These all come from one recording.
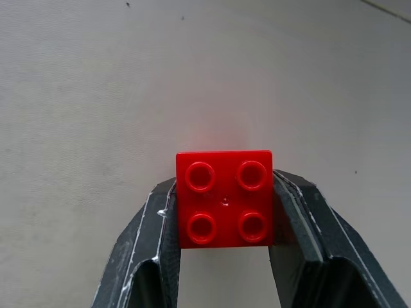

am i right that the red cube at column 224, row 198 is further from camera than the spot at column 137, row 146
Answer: no
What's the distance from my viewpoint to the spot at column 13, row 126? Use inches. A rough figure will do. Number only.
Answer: 4
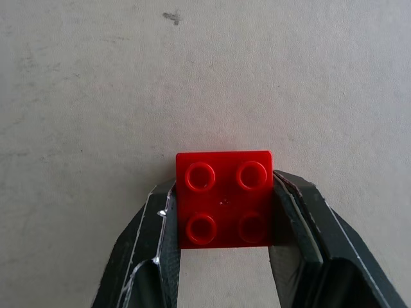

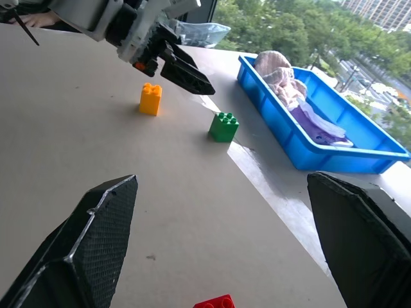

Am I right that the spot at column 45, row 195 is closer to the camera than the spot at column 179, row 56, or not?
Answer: yes
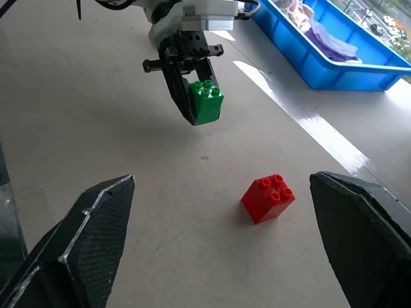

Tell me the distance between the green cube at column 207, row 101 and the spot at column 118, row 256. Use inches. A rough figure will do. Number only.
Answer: 8
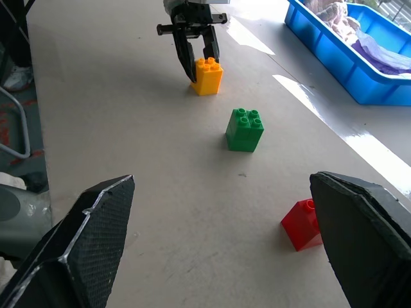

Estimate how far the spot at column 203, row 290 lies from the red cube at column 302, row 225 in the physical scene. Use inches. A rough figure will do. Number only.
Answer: 4
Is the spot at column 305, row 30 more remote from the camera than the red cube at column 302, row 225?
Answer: yes
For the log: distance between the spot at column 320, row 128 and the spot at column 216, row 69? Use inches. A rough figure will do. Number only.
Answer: 7
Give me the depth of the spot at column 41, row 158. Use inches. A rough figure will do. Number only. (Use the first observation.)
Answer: 4
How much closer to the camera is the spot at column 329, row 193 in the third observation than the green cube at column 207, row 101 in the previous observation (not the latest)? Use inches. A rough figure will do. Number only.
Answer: 8
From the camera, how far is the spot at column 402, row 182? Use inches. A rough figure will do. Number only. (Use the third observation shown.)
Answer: 21
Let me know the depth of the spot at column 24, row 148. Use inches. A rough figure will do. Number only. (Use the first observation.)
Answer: 4
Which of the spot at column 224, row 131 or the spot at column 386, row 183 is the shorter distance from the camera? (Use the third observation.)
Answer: spot at column 224, row 131
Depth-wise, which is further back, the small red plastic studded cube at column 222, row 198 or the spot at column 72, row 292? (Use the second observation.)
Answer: spot at column 72, row 292
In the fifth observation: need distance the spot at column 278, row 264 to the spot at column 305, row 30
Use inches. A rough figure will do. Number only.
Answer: 21
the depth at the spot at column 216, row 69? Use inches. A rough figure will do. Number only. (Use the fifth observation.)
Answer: 13
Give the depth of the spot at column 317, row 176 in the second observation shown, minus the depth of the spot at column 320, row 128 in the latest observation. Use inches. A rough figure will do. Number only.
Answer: -10
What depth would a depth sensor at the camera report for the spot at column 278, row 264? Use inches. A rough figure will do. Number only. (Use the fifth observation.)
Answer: 8
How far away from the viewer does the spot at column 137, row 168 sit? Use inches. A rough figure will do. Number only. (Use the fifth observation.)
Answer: 10
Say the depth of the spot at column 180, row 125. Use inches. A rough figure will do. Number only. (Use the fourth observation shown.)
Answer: 12
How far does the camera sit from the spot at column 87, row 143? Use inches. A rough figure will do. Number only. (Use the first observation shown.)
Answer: 4
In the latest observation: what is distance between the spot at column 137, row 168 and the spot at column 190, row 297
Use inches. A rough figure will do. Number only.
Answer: 5
